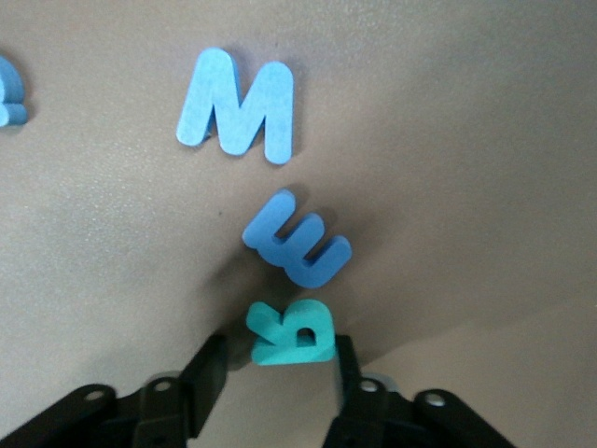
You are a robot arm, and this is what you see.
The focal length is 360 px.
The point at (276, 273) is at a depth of six inches.
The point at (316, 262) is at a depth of five inches.
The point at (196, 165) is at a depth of five inches.
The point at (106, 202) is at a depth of five inches.
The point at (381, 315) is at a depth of six inches.
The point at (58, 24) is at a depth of four inches.
